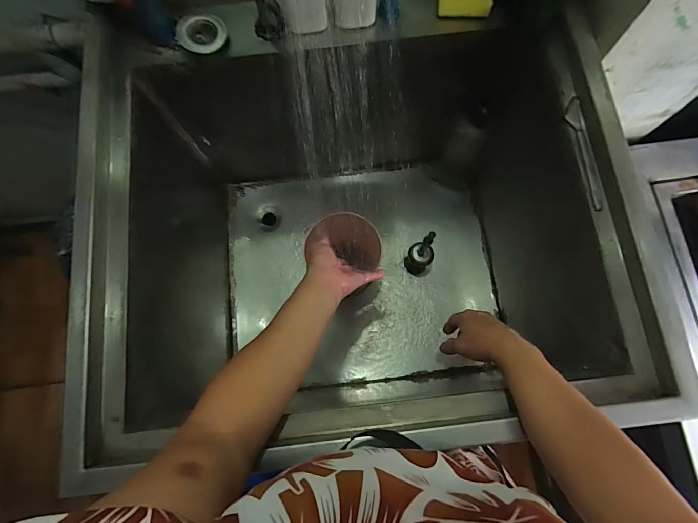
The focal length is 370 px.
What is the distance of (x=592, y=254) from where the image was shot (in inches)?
19.33

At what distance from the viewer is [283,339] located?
411mm

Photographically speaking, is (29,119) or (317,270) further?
(29,119)

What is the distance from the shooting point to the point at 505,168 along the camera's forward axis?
0.719m

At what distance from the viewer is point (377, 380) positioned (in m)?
0.805

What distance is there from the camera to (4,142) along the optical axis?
129.4 cm

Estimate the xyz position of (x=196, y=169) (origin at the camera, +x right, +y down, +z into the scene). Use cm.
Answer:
(-31.1, -18.5, 76.4)

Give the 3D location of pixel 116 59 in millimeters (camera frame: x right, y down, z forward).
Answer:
(-347, -300, 568)

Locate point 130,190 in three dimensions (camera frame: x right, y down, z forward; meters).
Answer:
(-0.301, -0.096, 0.518)

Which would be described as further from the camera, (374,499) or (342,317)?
(342,317)

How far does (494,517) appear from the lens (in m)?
0.227

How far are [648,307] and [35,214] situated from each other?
2.014 metres

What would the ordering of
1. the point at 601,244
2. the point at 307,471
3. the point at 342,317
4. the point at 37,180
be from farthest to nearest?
the point at 37,180 → the point at 342,317 → the point at 601,244 → the point at 307,471

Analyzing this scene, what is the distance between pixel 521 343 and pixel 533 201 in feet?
1.080

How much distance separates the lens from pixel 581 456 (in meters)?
0.318

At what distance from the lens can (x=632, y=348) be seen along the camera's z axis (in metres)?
0.434

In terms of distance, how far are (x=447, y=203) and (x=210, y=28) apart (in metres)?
0.610

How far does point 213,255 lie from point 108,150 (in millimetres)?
341

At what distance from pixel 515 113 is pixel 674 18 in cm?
21.2

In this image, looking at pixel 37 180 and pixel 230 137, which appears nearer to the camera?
pixel 230 137

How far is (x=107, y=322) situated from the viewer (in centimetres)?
47.1

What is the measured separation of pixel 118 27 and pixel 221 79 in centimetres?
14.9

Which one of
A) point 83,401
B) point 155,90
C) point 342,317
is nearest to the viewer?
point 83,401
